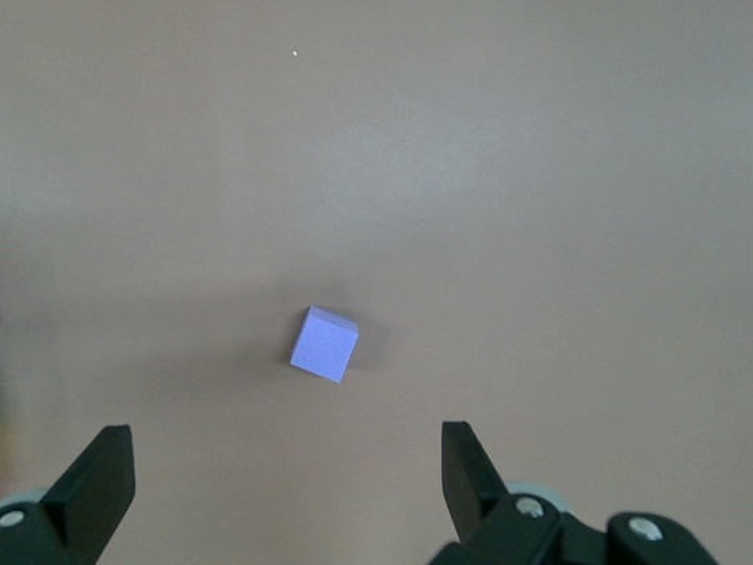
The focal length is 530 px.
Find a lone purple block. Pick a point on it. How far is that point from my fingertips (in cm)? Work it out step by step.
Where the fingertips would meet: at (288, 432), depth ~ 16.4 cm
Lone purple block: at (323, 344), depth ~ 58.5 cm
Forward = object depth - fingertip depth = 58.5 - 16.4 = 42.1 cm
Right of the fingertips ~ 1.1 cm
Down from the fingertips ~ 5.5 cm
Total distance = sqrt(forward**2 + right**2 + down**2) = sqrt(42.1**2 + 1.1**2 + 5.5**2) = 42.5 cm
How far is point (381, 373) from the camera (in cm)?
64.4
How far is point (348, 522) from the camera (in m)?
0.66
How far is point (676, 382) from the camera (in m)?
0.64
